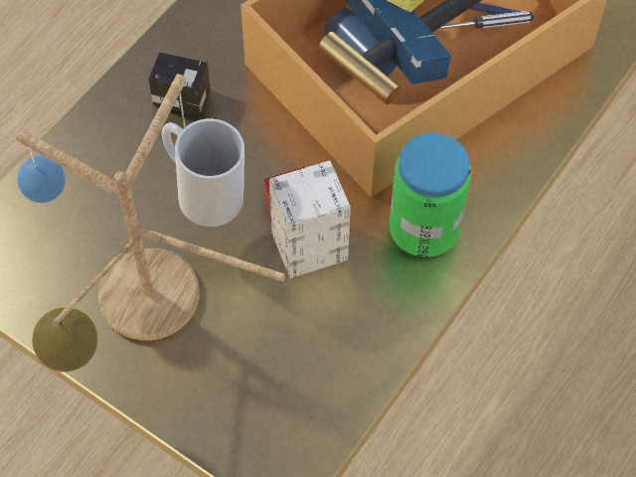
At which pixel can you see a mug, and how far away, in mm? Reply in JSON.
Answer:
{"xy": [208, 158], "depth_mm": 1485}

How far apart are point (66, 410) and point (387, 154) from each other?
40.46 inches

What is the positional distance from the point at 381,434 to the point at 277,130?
32.54 inches

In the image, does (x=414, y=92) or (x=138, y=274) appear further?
(x=414, y=92)

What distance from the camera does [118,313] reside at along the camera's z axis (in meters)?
1.495

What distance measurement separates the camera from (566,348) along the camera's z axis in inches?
93.47

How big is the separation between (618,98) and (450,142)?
1.302 meters

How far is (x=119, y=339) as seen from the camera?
1494 mm

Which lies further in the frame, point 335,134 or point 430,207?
point 335,134

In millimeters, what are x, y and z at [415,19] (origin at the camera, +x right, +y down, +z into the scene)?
(120, -268, 1582)

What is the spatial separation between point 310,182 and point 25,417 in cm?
106.3

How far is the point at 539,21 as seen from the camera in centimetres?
172.6

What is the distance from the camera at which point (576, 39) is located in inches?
65.15

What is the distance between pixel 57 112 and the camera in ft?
8.635

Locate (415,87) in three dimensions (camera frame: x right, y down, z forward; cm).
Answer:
(12.7, -19.5, 167.0)

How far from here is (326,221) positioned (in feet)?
4.748

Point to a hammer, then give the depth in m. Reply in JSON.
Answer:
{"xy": [386, 51], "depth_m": 1.547}

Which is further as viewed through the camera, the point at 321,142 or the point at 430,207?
the point at 321,142

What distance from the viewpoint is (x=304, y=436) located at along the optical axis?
1.436 metres
